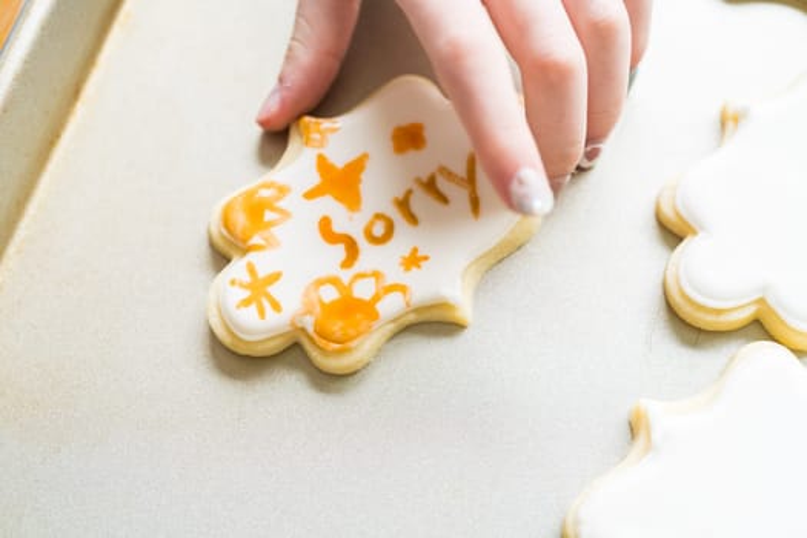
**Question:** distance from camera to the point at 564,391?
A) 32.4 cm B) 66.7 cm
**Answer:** A) 32.4 cm

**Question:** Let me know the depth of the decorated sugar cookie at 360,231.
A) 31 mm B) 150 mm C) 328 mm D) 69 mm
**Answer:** C) 328 mm

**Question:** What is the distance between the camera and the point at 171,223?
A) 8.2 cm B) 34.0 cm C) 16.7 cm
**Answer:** B) 34.0 cm

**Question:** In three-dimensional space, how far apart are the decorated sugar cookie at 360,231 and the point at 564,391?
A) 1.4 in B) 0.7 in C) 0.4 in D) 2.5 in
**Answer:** D) 2.5 in

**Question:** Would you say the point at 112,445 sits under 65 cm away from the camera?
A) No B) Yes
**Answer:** B) Yes

